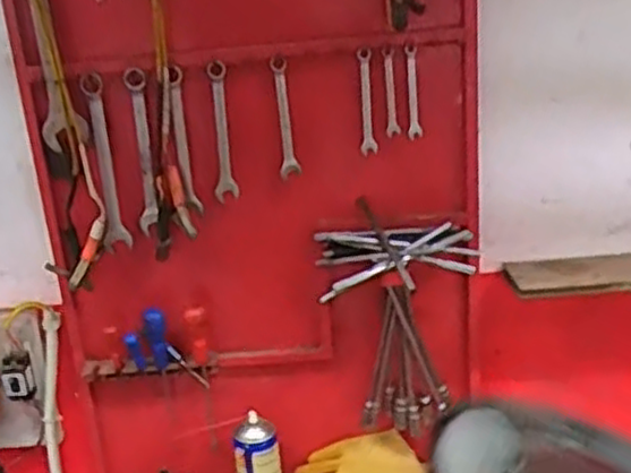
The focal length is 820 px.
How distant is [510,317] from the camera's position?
1.160m

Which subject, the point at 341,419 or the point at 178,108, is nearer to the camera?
the point at 178,108

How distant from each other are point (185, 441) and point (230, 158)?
0.439m

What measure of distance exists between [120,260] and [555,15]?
0.647m

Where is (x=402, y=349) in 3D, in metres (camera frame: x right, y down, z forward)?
(0.119, 0.154, 1.137)

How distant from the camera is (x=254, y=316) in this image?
1147 millimetres

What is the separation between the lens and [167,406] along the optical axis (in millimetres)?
1204

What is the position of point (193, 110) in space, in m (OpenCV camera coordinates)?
(-0.156, -0.161, 1.045)

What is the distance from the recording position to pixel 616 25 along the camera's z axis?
41.99 inches

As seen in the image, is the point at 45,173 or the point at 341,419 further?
the point at 341,419

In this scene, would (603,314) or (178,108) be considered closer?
(178,108)

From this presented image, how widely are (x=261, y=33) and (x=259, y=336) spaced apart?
42.1 cm

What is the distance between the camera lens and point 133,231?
1095 mm

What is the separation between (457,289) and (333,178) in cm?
23.3

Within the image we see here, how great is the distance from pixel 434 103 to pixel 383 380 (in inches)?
15.31

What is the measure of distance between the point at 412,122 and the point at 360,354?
338 mm

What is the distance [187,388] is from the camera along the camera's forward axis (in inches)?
47.13

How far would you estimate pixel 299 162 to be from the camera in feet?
3.479

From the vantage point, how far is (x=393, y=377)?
1155 millimetres

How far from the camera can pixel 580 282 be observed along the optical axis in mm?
1070

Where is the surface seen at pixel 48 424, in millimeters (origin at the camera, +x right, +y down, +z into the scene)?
(-391, 276, 1189)
